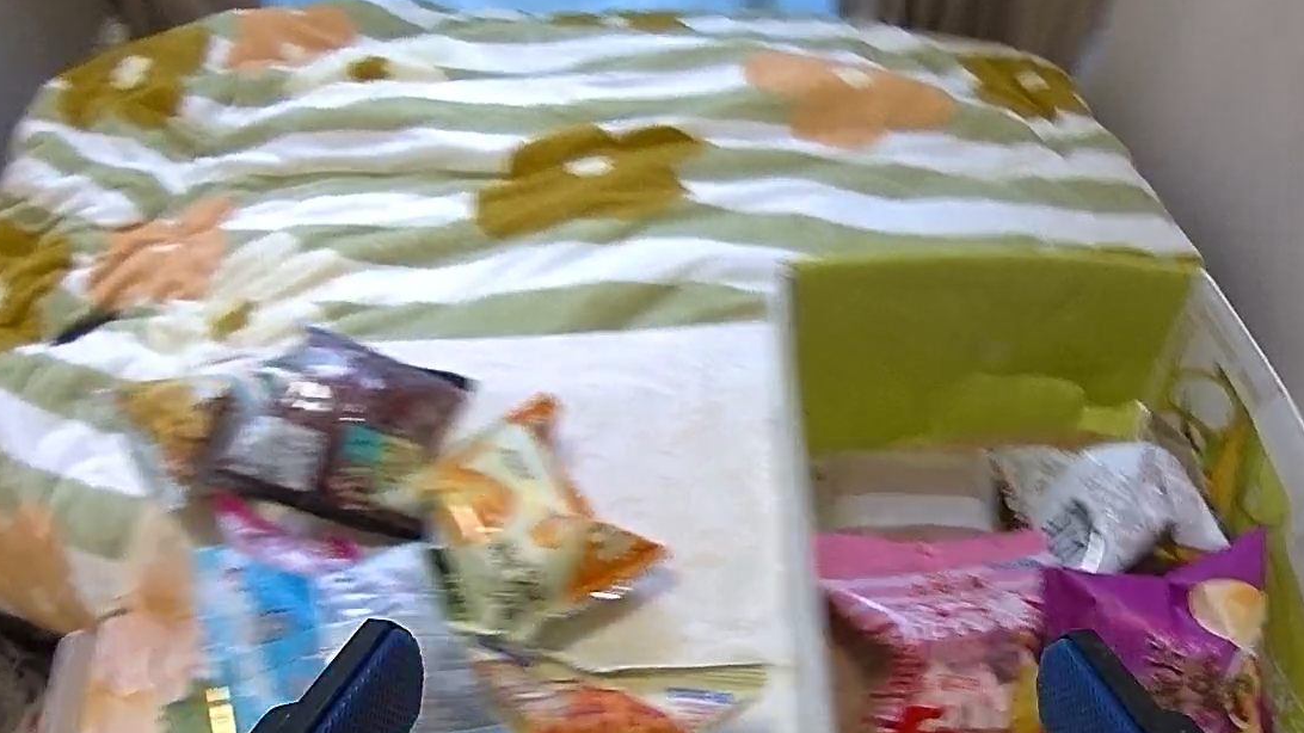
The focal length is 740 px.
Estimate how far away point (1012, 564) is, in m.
0.316
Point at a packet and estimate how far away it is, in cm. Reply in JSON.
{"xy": [524, 546], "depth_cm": 31.4}
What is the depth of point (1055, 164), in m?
0.935
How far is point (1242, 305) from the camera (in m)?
0.902
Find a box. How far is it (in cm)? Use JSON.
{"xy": [942, 346], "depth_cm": 37.4}
